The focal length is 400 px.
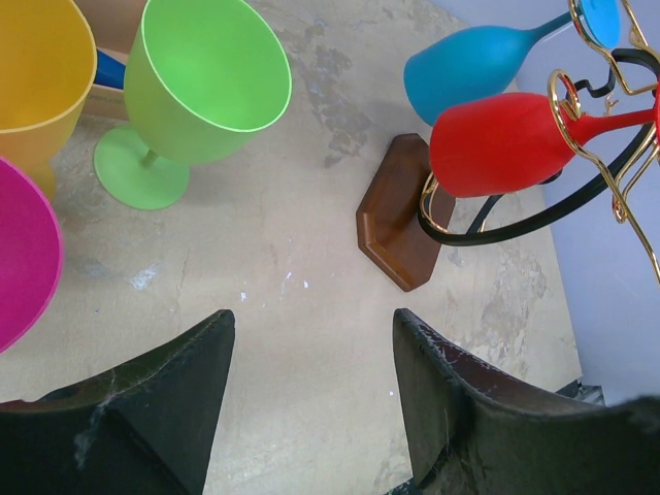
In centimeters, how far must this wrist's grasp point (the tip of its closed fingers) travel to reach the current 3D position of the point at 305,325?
26.1

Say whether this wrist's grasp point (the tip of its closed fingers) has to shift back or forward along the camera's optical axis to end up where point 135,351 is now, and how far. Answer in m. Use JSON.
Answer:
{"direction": "forward", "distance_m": 0.155}

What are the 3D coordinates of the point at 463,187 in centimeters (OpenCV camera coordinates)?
(10.6, -5.3, 33.1)

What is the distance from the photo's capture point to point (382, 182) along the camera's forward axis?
0.500 metres

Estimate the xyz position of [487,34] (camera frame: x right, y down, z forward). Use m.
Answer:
(0.136, -0.194, 0.356)

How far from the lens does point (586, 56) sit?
0.804m

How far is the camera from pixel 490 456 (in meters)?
0.060

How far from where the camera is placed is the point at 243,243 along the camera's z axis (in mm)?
378

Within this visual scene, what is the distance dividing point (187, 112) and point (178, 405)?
0.479 feet

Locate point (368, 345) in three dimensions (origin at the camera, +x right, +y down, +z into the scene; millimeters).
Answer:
(38, 106, 450)

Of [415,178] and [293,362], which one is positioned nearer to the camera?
[293,362]

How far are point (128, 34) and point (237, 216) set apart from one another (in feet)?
0.560

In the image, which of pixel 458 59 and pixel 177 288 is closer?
pixel 177 288

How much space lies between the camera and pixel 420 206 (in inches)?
19.97

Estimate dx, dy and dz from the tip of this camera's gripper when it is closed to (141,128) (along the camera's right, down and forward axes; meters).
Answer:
(-0.100, -0.094, 0.075)

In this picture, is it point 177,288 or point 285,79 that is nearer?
point 285,79

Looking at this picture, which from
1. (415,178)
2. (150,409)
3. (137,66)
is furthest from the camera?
(415,178)

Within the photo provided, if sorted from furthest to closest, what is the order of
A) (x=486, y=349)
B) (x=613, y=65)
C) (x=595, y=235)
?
(x=595, y=235)
(x=486, y=349)
(x=613, y=65)

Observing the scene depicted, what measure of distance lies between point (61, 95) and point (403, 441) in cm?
44.7

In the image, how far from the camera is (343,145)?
48.9 centimetres

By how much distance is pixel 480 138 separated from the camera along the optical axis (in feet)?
0.979

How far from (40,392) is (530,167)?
369mm

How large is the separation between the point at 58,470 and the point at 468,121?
1.043 feet

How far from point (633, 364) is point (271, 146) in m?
0.782

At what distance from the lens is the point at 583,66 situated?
2.653 feet

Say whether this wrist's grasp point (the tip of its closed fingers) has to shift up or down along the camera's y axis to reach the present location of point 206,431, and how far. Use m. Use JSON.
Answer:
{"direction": "down", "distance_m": 0.027}

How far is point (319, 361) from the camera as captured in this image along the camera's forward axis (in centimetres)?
40.5
